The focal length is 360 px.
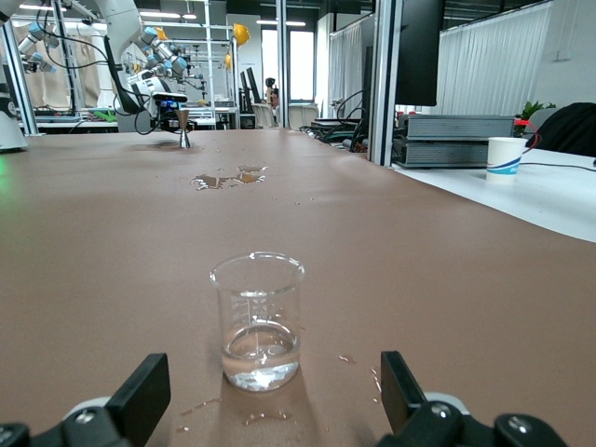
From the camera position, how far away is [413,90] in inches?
44.87

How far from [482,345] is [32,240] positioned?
45.0 centimetres

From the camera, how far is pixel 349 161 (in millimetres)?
872

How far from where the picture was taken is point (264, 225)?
0.444 meters

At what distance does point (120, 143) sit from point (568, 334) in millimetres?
1373

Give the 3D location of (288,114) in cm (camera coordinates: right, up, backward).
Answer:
(-6.1, 57.1, -185.5)

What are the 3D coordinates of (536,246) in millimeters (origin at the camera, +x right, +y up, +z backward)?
(252, -23, -381)

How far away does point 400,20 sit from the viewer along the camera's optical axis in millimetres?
696

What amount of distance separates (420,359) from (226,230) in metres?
0.274

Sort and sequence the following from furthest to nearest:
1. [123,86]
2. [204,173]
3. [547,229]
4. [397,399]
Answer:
[123,86] > [204,173] > [547,229] > [397,399]

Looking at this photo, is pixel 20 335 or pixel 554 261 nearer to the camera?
pixel 20 335

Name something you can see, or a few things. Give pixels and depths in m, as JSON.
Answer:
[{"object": "cup", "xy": [257, 321], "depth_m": 0.214}]

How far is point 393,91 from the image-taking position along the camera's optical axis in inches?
28.88

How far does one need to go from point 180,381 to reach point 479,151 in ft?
2.860

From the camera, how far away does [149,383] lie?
0.129 m

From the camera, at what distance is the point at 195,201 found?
54.7 cm

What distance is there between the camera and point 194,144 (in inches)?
48.67

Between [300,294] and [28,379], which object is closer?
[28,379]
